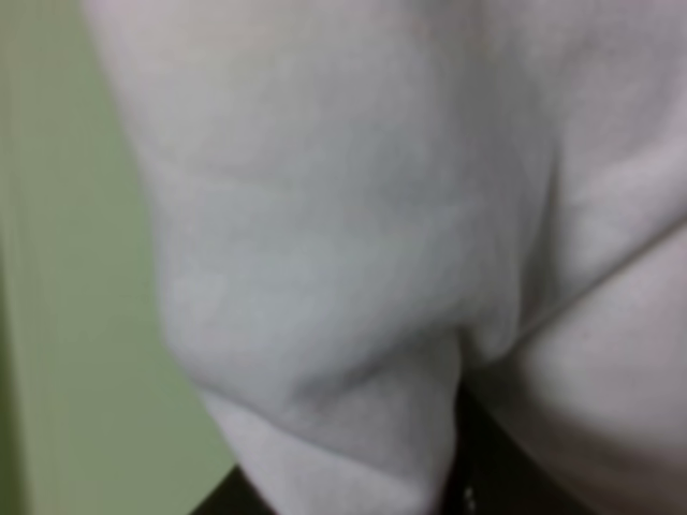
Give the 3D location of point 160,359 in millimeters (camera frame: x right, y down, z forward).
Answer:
(-53, 28, 184)

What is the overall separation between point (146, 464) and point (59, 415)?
0.105 ft

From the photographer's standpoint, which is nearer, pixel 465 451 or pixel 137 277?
pixel 465 451

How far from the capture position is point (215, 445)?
0.181 m

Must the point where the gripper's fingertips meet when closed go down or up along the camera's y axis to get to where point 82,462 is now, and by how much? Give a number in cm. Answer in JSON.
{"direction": "down", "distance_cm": 3.0}

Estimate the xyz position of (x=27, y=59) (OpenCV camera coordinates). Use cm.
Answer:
(-9.3, -5.9, 19.1)

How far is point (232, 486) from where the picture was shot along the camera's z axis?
0.085 m

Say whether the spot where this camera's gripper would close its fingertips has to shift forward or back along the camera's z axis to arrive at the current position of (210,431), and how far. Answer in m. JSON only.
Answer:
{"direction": "forward", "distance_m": 0.058}

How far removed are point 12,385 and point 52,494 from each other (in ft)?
0.116

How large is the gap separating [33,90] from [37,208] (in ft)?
0.112

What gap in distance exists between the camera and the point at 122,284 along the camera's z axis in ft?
0.609

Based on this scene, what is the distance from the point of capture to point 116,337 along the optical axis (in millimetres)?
188

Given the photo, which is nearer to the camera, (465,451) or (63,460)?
(465,451)

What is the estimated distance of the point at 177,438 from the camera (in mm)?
185

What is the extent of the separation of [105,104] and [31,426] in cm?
10.0

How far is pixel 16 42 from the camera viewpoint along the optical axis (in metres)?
0.192

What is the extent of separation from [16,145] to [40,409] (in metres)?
0.079

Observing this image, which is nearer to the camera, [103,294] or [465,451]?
[465,451]

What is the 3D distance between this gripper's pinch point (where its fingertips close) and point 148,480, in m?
0.095

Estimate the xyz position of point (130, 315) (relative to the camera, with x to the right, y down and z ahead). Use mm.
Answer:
(-62, 15, 186)

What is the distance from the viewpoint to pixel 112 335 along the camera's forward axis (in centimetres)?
18.8

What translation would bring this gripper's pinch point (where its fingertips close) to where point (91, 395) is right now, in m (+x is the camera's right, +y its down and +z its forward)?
(-0.079, 0.009, 0.069)

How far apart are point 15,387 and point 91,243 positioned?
5.4cm

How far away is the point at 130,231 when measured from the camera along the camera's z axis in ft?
0.600

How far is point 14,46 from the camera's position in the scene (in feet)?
0.629
